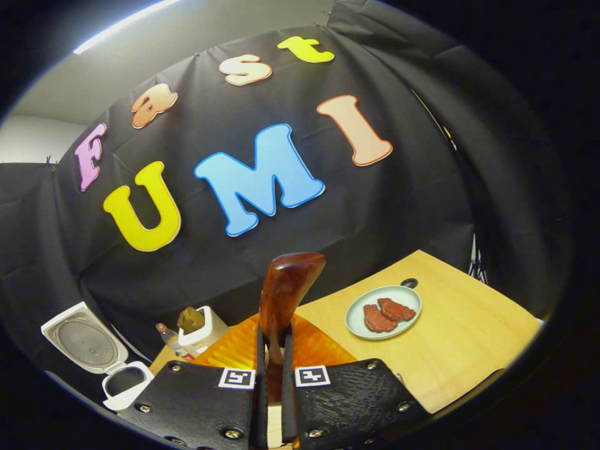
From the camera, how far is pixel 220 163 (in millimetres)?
588

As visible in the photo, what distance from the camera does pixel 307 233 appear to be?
0.63 m

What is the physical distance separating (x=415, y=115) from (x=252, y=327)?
84.6cm

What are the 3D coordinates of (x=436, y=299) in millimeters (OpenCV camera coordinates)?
(357, 206, 391)

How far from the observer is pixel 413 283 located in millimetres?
495

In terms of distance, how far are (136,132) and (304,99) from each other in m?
0.69

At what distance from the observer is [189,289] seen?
619 millimetres

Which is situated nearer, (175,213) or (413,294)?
(413,294)

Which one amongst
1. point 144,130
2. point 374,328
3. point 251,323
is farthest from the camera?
point 144,130

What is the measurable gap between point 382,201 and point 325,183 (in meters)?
0.20

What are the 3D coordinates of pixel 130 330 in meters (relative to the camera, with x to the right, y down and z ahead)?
(-0.825, 0.614, 0.598)

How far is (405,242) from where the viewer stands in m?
0.65

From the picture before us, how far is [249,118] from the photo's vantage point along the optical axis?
1.904 feet

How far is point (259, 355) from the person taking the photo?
0.257 feet

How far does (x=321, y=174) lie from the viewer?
2.023 ft

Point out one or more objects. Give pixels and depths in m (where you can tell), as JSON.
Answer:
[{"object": "wooden spoon", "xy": [288, 287], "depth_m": 0.087}, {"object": "pale green plate", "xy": [413, 299], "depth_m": 0.417}, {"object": "cooker", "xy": [124, 382]}, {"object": "wooden table", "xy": [470, 337]}]

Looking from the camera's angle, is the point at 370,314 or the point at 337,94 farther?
the point at 337,94

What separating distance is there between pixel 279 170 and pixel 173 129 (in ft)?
1.46
